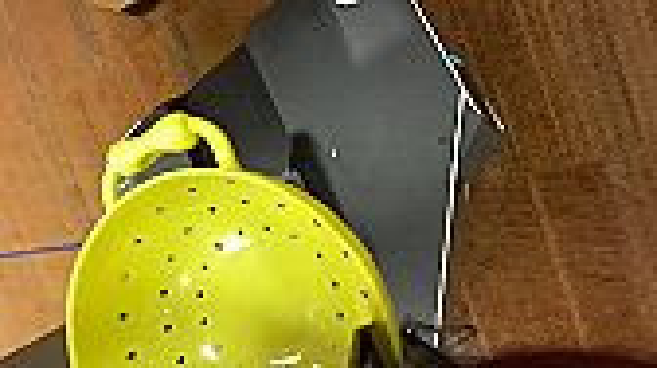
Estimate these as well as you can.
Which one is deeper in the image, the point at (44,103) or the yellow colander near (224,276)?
the point at (44,103)
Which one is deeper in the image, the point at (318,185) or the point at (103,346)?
the point at (318,185)
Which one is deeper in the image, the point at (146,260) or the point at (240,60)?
the point at (240,60)
